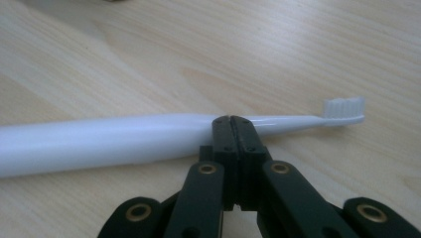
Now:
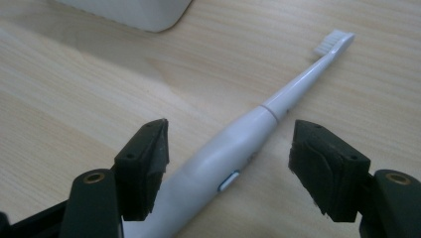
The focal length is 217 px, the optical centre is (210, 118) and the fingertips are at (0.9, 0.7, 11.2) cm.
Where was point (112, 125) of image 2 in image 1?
[41, 73]
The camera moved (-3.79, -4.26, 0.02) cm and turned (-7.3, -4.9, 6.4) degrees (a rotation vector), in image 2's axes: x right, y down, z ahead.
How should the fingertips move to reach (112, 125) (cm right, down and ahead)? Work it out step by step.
Match in image 1: (41, 73)
Lens distortion: small
With the camera's turn undone = (41, 73) rotated by (7.3, 4.9, -6.4) degrees = (60, 65)
Parallax in y = 65 - 125 = -60 px
Pixels from centre = 65 - 118 = -53 px
Depth = (focal length * move down - pixels from centre * move ahead) / parallax = (217 * (-4.26) - (-53) * 0.02) / (-60) = (-924.42 - (-1.06)) / (-60) = -923.36 / (-60) = 15.4 cm
Right of the camera = (x - centre x) * depth / focal length = (112 - 210) * 15.4 / 217 = -7.0 cm
Down from the camera = (y - centre y) * depth / focal length = (125 - 118) * 15.4 / 217 = 0.5 cm
From the fingertips = (right, down, depth) - fingertips = (-7.0, 0.5, 15.4) - (0.9, 0.7, 11.2) = (-7.9, -0.2, 4.2) cm
Between the fingers? no
